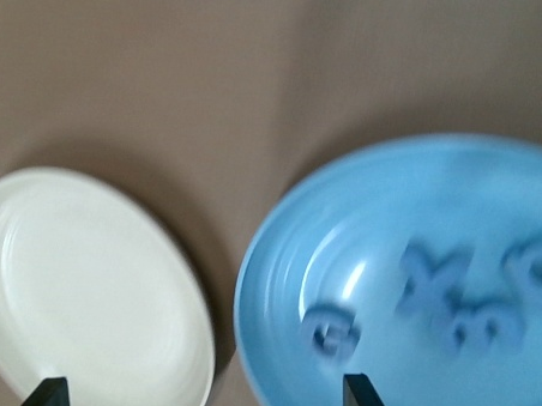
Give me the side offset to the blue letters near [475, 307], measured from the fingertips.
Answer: I need to move sideways to line up with the blue letters near [475, 307], and the move is 12.5 cm right.
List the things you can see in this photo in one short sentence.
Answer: There is a white plate, a blue plate holding blue letters, a brown surface and two black gripper tips.
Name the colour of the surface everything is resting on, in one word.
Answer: Brown
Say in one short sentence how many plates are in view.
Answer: There are two plates in view.
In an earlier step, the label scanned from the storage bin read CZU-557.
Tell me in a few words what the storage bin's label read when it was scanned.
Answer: It read CZU-557.
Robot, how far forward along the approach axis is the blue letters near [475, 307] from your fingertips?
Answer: Only counting the approach direction, the blue letters near [475, 307] are forward of the fingertip plane by 5.6 cm.
